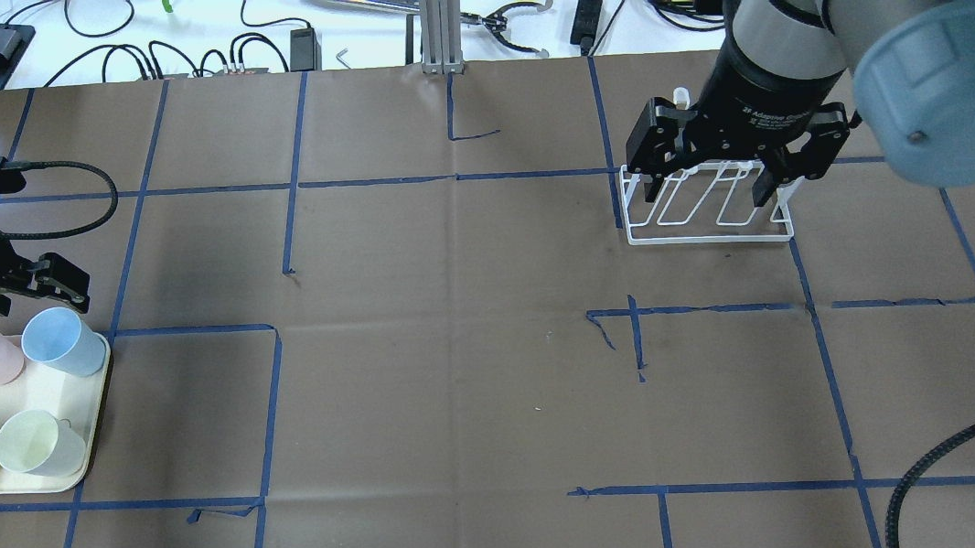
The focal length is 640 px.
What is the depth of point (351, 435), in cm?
82.6
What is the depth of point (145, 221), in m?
0.98
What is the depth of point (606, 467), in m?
0.79
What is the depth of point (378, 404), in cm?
83.7
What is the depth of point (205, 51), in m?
1.21
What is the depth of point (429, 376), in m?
0.86
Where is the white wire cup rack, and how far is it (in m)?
(708, 203), 0.935 m
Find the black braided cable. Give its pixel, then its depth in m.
(960, 437), 0.339 m
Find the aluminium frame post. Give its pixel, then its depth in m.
(441, 51), 1.029 m
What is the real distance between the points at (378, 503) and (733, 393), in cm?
47.4
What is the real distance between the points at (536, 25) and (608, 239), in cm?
54.3
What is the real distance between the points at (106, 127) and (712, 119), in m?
0.99
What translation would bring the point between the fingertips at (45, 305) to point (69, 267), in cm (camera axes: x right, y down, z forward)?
6.8, -3.6, -6.9
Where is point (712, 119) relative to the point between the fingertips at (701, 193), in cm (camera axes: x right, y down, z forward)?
-3.9, -2.8, -11.3
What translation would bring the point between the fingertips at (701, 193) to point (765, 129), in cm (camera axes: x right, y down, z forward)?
-1.3, -1.4, -13.4
